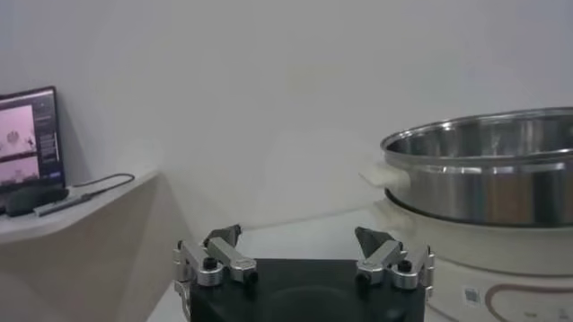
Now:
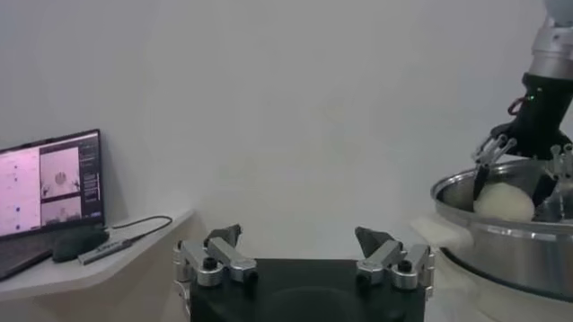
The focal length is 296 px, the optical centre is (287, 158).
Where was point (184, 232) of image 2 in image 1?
[150, 193]
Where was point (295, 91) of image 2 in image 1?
[262, 50]
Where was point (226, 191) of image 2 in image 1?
[192, 151]
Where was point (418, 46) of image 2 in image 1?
[383, 7]
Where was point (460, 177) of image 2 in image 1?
[409, 133]
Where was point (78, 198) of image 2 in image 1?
[35, 158]
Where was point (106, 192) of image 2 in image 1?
[65, 152]
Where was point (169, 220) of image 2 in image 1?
[131, 177]
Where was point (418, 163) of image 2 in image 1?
[380, 124]
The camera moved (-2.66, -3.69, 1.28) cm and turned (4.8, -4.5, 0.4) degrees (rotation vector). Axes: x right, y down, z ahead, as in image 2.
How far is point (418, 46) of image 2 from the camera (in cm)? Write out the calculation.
Same point in image 1: (383, 7)
Lens distortion: small
Corrected for the turn = (383, 7) rotated by (-4.8, 4.5, -0.4) degrees = (404, 33)
Disparity in x = 404 - 418 = -14 px
Pixels from centre = 404 - 287 = 117 px
Depth = (focal length · move right - pixels from centre · move ahead) / disparity = (296 · (-2.66) - 117 · 1.28) / (-14) = (-787.36 - 149.76) / (-14) = -937.12 / (-14) = 66.9 cm
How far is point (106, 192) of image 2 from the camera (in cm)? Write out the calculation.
Same point in image 1: (65, 152)
Lens distortion: small
Corrected for the turn = (65, 152) rotated by (-4.8, 4.5, -0.4) degrees = (99, 178)
Disparity in y = 178 - 192 = -14 px
Pixels from centre = 178 - 158 = 20 px
Depth = (focal length · move down - pixels from centre · move ahead) / disparity = (296 · (-3.69) - 20 · 1.28) / (-14) = (-1092.24 - 25.6) / (-14) = -1117.84 / (-14) = 79.8 cm
